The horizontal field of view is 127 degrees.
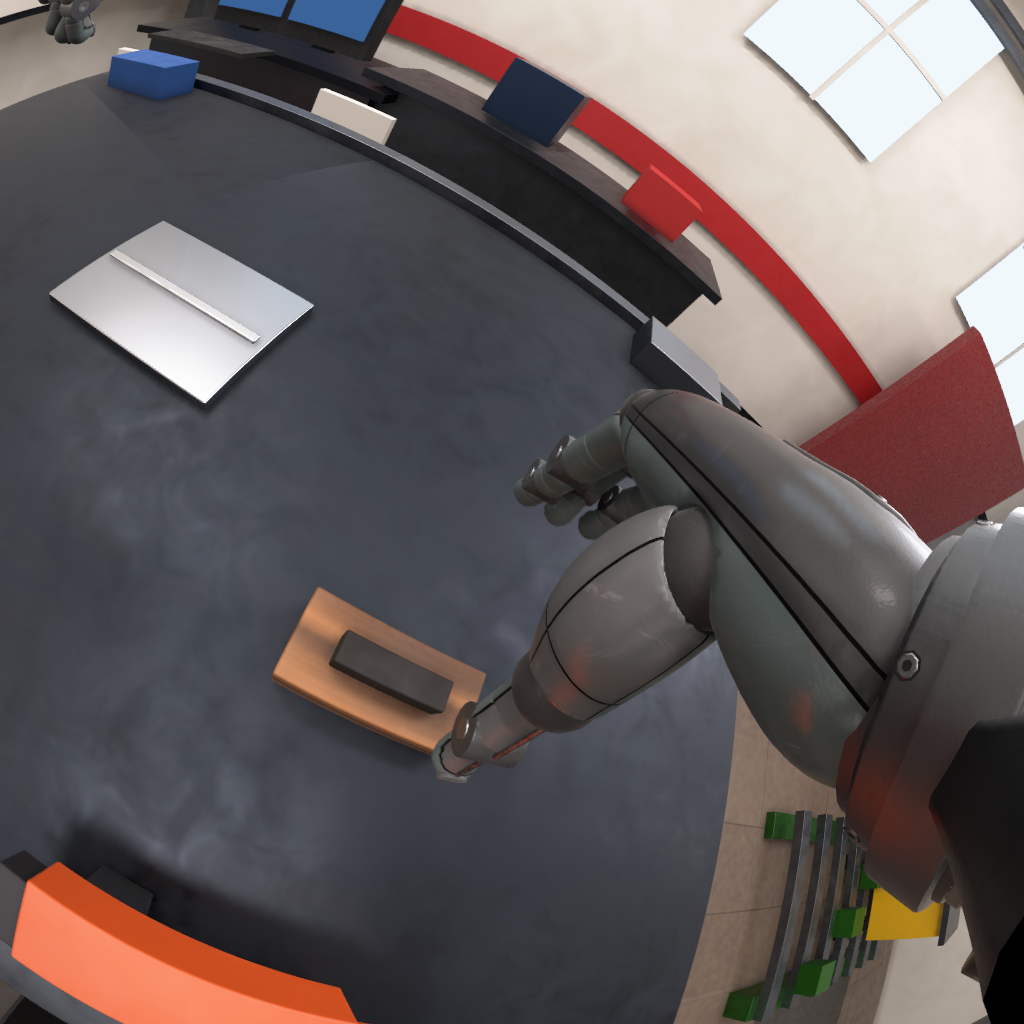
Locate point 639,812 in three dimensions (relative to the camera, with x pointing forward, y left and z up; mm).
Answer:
(381, -128, -301)

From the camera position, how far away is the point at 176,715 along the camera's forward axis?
0.766 ft

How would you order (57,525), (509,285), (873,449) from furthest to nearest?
(873,449) > (509,285) > (57,525)

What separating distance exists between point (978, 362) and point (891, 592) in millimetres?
3260

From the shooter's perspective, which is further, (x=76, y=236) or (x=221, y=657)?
(x=76, y=236)

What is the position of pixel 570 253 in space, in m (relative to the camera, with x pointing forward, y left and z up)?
(1.532, -0.220, 0.970)

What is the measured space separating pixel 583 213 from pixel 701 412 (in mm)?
1674

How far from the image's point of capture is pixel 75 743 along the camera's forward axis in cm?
18.0

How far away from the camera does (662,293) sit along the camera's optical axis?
154.9 centimetres

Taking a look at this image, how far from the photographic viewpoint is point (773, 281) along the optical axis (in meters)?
2.194

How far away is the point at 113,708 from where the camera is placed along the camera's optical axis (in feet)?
0.683

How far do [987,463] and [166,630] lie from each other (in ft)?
13.284

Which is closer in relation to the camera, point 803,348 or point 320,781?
point 320,781

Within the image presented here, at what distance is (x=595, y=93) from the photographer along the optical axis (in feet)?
5.589

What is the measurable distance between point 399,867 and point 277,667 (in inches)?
6.91

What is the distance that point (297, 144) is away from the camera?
1.940 ft

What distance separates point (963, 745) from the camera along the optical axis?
0.086 feet

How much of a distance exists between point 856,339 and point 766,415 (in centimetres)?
89.4

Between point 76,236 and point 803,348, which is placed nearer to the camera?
point 76,236

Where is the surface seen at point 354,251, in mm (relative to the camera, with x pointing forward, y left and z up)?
(527, 212, 351)

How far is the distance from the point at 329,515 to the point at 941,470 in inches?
145.27

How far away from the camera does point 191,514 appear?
0.298 m

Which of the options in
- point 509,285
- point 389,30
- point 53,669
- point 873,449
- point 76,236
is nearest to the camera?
point 53,669
